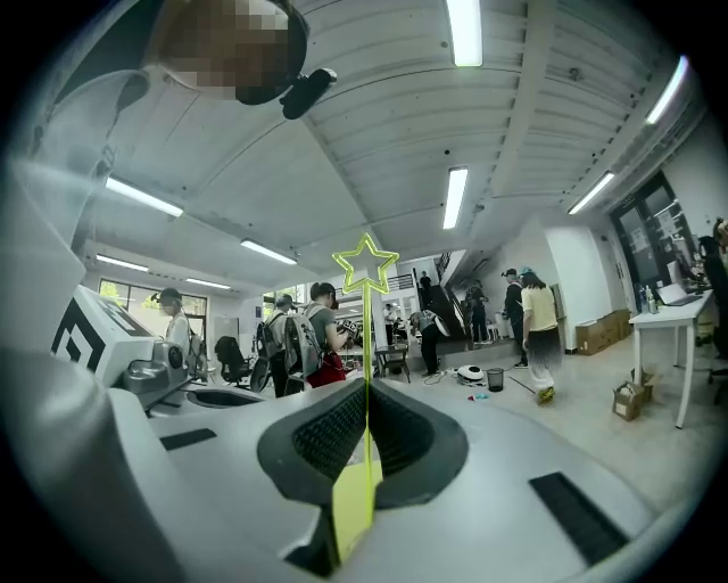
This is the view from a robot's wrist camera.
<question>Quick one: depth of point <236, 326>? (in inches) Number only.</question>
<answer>197.7</answer>
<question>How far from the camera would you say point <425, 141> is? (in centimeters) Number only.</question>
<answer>151.0</answer>
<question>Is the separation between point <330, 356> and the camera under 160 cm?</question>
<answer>yes</answer>
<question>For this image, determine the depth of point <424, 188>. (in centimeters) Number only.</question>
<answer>226.5</answer>
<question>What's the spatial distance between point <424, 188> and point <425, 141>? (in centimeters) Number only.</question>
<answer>79.5</answer>
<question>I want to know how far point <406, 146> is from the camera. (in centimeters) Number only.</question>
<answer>157.5</answer>
